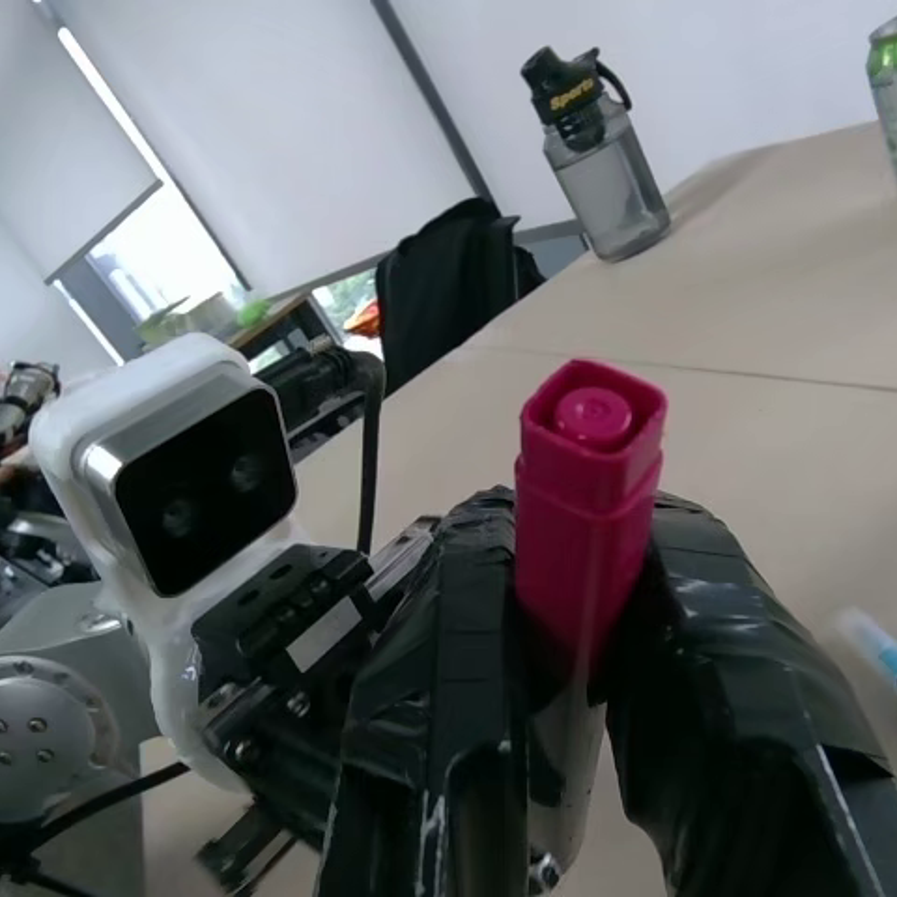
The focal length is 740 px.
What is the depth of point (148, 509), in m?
0.158
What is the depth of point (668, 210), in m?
0.747
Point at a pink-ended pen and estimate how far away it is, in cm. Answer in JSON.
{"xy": [585, 490], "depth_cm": 6.0}
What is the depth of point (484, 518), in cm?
8.1
